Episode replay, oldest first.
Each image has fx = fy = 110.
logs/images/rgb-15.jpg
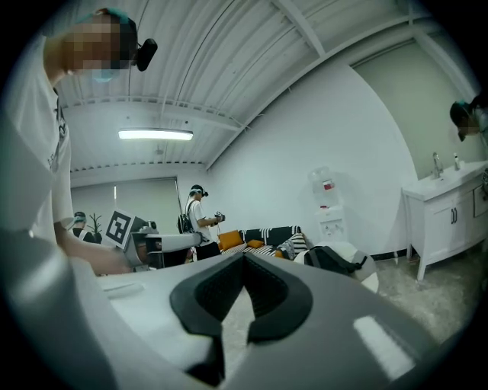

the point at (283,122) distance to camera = 1.63 m
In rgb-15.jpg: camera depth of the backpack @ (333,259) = 0.76 m
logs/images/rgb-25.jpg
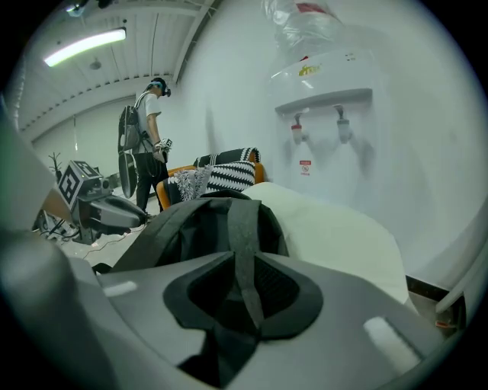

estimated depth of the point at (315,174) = 0.28 m
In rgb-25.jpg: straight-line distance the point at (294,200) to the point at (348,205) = 0.15 m
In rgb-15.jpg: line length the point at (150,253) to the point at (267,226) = 2.14 m
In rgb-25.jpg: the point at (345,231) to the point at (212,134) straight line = 1.52 m
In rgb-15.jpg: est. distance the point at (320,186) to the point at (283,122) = 1.22 m
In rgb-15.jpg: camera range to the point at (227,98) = 1.55 m
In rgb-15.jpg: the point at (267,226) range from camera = 2.15 m
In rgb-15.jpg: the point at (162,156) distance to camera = 2.51 m
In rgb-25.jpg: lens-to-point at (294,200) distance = 0.23 m
